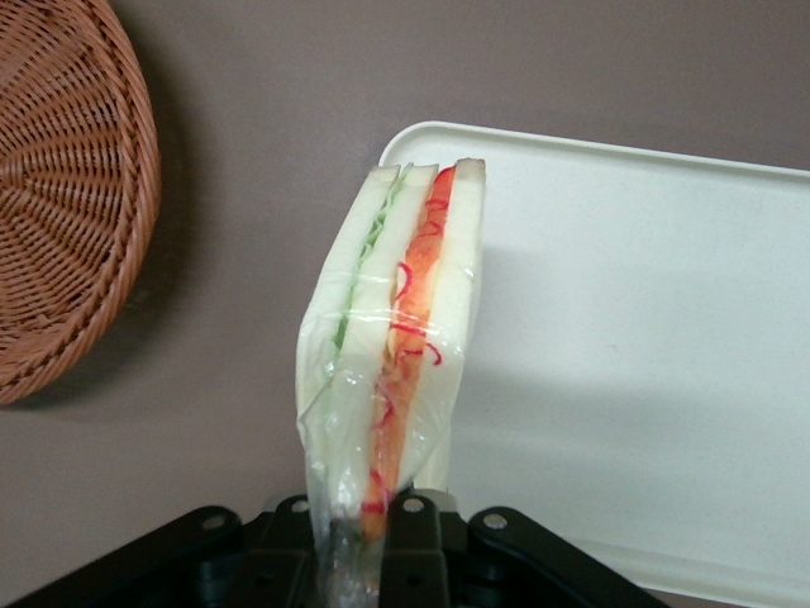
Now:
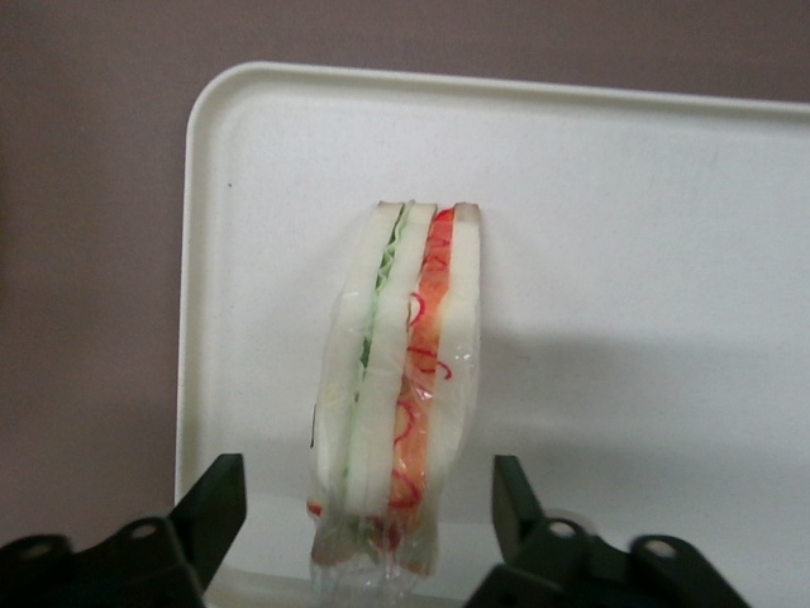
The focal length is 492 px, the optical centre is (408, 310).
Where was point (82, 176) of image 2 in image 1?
[286, 195]
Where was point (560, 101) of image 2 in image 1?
[649, 161]
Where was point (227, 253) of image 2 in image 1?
hidden
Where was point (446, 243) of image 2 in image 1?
moved
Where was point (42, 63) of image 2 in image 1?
[266, 112]
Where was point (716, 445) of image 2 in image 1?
[754, 419]
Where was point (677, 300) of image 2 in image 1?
[728, 309]
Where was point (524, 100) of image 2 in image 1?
[623, 158]
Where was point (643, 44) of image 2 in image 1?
[711, 124]
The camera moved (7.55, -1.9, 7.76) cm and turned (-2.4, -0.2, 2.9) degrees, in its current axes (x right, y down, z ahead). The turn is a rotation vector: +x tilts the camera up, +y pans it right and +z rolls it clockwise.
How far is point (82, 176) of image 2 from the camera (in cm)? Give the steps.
Match in image 1: (286, 195)
Lens distortion: small
Without the rotation = (286, 195) rotated by (2.4, 0.2, -2.9) degrees = (280, 180)
Shift in x = 280 - 82 = 198 px
Pixels from centre = 280 - 408 = -128 px
Depth = (focal length * move right - pixels from centre * move ahead) / shift = (492 * 7.55 - (-128) * 7.76) / 198 = (3714.6 - (-993.28)) / 198 = 4707.88 / 198 = 23.8 cm
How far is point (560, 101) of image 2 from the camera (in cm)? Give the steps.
Match in image 1: (649, 161)
Lens distortion: small
Without the rotation = (649, 161) rotated by (2.4, 0.2, -2.9) degrees = (646, 126)
Shift in x = 646 - 560 = 86 px
Pixels from centre = 646 - 408 = 238 px
Depth = (focal length * move right - pixels from centre * move ahead) / shift = (492 * 7.55 - 238 * 7.76) / 86 = (3714.6 - 1846.88) / 86 = 1867.72 / 86 = 21.7 cm
